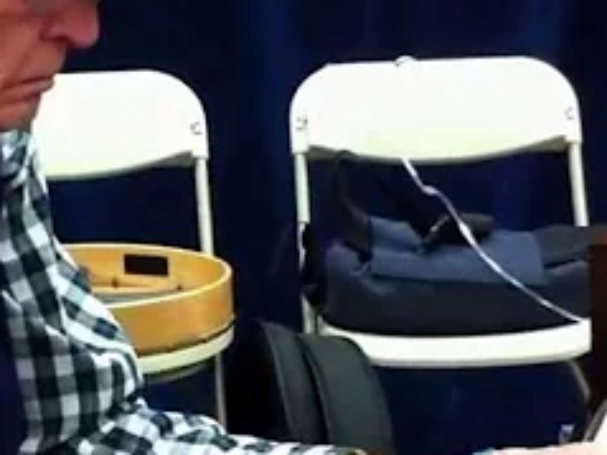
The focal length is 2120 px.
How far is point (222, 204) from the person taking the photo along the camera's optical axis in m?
3.41

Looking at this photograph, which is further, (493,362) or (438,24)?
(438,24)

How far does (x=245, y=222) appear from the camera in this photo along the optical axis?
3.41m

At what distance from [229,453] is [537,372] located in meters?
2.02

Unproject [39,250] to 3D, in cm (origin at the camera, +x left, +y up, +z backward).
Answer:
(18, -2, -146)

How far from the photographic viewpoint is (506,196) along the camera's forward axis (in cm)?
342

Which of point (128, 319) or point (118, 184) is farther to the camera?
point (118, 184)

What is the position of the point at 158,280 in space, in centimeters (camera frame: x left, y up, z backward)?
(20, -7, -293)

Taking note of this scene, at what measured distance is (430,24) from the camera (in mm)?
3384

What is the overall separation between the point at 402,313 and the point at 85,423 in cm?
139

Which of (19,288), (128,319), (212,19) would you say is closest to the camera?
(19,288)

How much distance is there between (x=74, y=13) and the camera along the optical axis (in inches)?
48.9

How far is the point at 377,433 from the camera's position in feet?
7.52

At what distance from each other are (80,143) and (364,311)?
51 cm

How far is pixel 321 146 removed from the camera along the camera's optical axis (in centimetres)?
313

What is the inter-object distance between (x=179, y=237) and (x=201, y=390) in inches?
10.3

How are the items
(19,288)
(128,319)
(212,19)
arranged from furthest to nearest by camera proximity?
1. (212,19)
2. (128,319)
3. (19,288)

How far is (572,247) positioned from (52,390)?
5.09 ft

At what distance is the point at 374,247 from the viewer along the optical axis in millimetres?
2882

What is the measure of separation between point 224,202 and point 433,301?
0.65 meters

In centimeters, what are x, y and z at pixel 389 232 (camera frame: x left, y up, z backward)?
(-12, -1, -292)

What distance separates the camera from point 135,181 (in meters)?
3.36

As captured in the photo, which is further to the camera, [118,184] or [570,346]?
[118,184]
